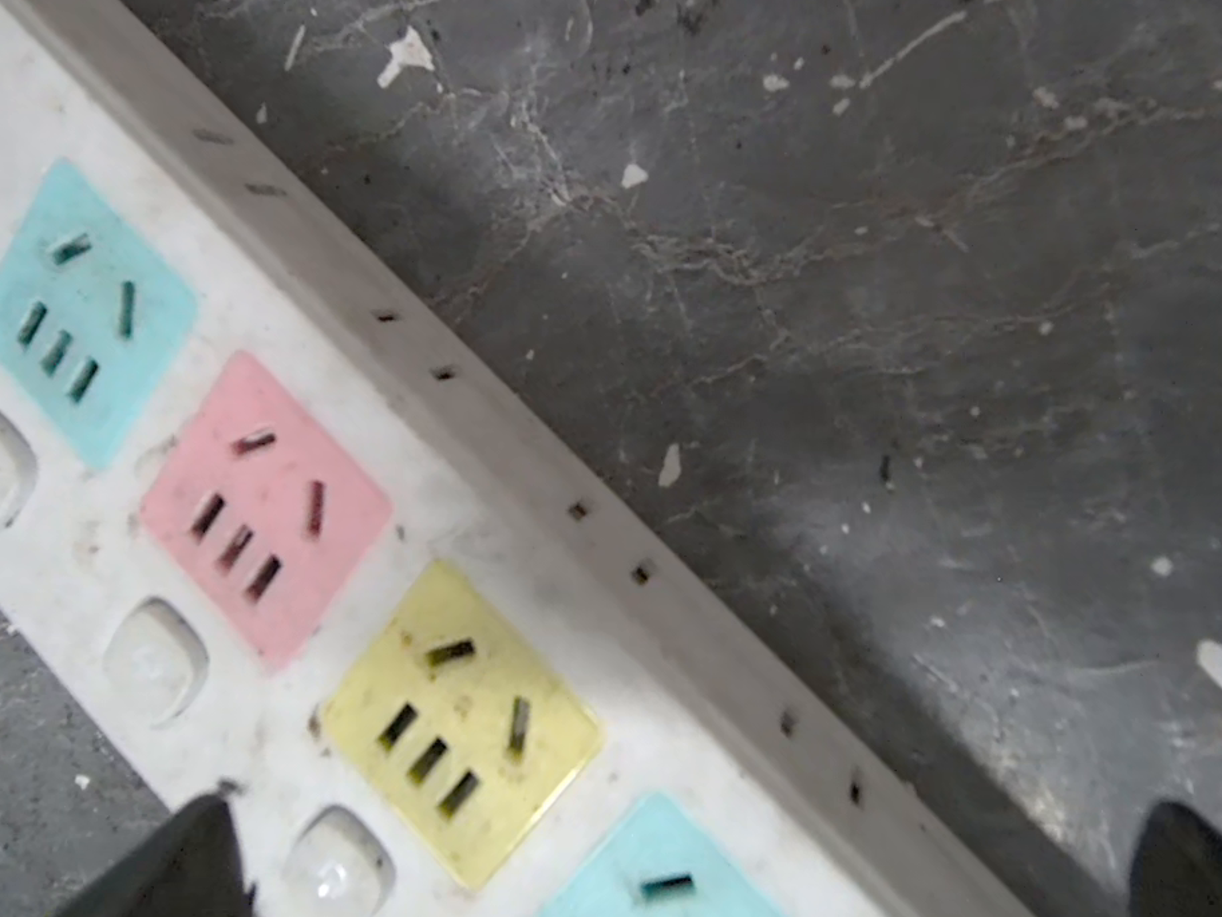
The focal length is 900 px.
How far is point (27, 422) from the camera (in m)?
0.145
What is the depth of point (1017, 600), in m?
0.137
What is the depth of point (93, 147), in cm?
13.8
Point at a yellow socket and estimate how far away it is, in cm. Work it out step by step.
Pixel: (455, 723)
Edge pixels: (377, 640), (540, 814)
Size in the image = √((540 − 377)² + (814 − 640)²) = 238 px
Real size ≈ 3.3 cm
Distance from the camera = focal length × real size ÷ size in the image = 900 × 3.3 ÷ 238 = 12.5 cm
